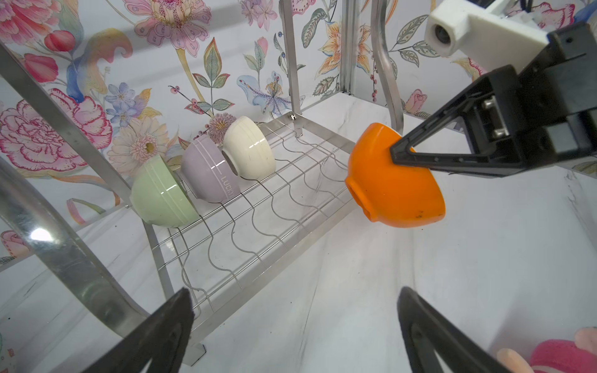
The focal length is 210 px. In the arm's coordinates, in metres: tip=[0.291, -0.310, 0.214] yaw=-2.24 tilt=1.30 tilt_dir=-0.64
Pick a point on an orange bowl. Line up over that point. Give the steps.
Orange bowl: pixel (396, 193)
Going straight down, the gripper lands: below the image
Gap right in the image: about 0.092 m
Gap up in the image: about 0.100 m
Image right, in the arm's axes = (cos(yaw), sin(yaw)) = (cos(-2.24), sin(-2.24)) = (-0.620, -0.784)
Image up, in the arm's axes = (-sin(yaw), cos(yaw)) = (0.784, -0.620)
Move = gap right * image right + gap up * image up = 0.092 * (-0.620, -0.784) + 0.100 * (0.784, -0.620) = (0.021, -0.134) m
Target = tip + move = (0.291, -0.310) + (0.021, -0.134) = (0.312, -0.444) m
Distance to move = sqrt(0.021^2 + (-0.134)^2) = 0.136 m
Lined up before the move (within 0.02 m)? 0.136 >= 0.02, so no
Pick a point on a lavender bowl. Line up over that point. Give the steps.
Lavender bowl: pixel (212, 180)
Going straight down, the gripper lands: below the image
Gap right in the image: about -0.134 m
Gap up in the image: about 0.203 m
Image right, in the arm's axes = (cos(yaw), sin(yaw)) = (cos(-2.24), sin(-2.24)) = (-0.620, -0.784)
Image up, in the arm's axes = (-sin(yaw), cos(yaw)) = (0.784, -0.620)
Move = gap right * image right + gap up * image up = -0.134 * (-0.620, -0.784) + 0.203 * (0.784, -0.620) = (0.242, -0.021) m
Target = tip + move = (0.291, -0.310) + (0.242, -0.021) = (0.533, -0.331) m
Distance to move = sqrt(0.242^2 + (-0.021)^2) = 0.243 m
Lined up before the move (within 0.02 m)? 0.243 >= 0.02, so no
